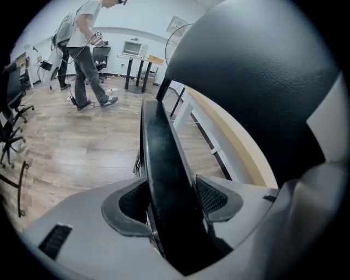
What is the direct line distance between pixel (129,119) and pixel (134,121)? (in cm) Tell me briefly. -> approx 8.4 centimeters
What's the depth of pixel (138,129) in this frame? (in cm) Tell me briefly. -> Pixel (138,129) sits about 107.9 centimeters away.
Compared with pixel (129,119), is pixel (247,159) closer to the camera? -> Yes.
